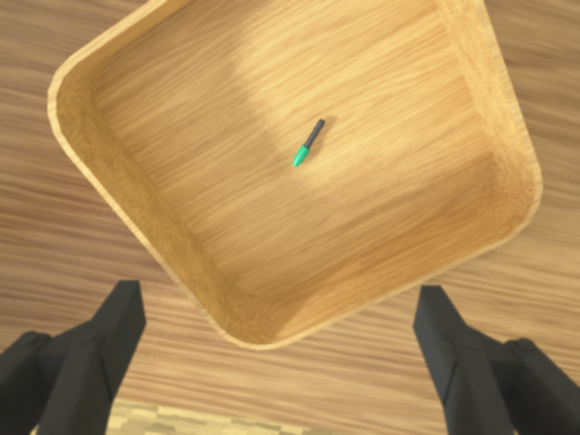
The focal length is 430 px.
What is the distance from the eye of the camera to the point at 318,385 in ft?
1.851

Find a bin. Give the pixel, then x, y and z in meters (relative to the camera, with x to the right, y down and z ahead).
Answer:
(239, 125), at (-0.048, -0.087, 0.410)

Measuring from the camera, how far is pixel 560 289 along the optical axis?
507 millimetres

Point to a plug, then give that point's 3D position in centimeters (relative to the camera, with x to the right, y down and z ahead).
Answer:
(308, 143), at (1.8, -7.0, 41.1)

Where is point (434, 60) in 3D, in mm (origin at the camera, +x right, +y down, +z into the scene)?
(129, -140, 389)

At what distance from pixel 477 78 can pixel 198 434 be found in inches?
68.51

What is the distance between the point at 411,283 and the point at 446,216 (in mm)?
94

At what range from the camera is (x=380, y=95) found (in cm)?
40.2

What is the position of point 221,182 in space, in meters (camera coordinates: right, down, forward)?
(-0.069, -0.035, 0.435)

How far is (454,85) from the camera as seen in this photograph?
39.9cm

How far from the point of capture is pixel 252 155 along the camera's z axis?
42.4 cm

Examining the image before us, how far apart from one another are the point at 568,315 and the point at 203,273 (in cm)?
43.5

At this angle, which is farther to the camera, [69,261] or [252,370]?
[252,370]

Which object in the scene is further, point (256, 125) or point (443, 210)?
point (443, 210)

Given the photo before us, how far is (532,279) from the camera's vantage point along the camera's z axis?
19.66 inches

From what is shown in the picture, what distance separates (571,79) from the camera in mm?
403

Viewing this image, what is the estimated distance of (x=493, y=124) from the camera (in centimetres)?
38.5

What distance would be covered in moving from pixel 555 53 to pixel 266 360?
0.449 meters

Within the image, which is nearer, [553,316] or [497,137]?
[497,137]
